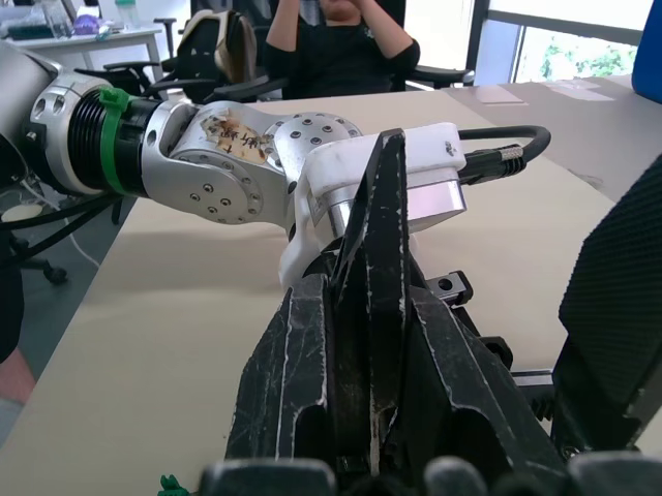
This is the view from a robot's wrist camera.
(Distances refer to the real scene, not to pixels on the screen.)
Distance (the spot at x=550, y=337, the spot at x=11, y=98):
29.4 cm.
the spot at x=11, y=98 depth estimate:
19.8 cm.
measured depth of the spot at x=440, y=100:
57.3 cm.
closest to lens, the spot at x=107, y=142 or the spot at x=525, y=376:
The spot at x=525, y=376.
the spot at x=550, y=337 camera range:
20.1 cm.
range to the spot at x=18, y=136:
20.4 cm.
